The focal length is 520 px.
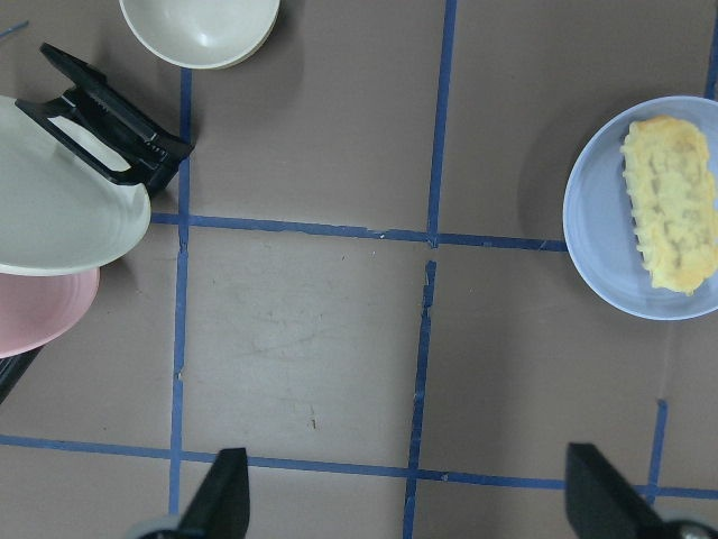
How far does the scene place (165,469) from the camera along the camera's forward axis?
533mm

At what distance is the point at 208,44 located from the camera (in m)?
0.474

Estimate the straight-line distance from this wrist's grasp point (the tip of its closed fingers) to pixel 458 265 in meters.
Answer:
0.354

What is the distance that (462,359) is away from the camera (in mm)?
511

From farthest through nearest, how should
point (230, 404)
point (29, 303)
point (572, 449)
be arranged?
point (230, 404)
point (29, 303)
point (572, 449)

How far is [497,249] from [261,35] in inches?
11.27

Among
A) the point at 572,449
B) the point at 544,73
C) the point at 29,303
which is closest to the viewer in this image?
the point at 572,449

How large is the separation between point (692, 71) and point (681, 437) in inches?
13.80

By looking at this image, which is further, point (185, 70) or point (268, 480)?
point (268, 480)

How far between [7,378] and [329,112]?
412 mm

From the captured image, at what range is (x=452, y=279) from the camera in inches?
19.72

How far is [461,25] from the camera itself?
472 mm

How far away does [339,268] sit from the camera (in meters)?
0.502

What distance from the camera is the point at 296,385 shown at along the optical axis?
51.8 centimetres

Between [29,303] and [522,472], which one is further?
[522,472]

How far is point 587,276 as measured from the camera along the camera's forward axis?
0.471 meters

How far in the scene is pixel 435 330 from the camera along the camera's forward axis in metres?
0.508

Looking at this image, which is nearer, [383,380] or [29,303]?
[29,303]

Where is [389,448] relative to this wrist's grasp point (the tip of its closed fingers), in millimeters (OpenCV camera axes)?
(16, 121, 363)

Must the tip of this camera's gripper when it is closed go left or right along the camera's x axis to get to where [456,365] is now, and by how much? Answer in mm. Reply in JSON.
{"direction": "right", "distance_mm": 80}

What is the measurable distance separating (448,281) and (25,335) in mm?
364

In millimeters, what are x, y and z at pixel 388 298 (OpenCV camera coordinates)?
(26, 26, 505)

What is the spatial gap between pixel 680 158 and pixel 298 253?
343mm

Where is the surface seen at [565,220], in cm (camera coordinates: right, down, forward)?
(18.3, -4.6, 46.7)

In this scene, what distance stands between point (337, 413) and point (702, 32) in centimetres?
49.3

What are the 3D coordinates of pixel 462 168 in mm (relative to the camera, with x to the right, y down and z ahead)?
(94, -96, 488)

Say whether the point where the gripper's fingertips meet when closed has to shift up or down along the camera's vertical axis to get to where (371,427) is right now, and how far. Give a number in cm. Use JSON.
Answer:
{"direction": "down", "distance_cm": 9.9}
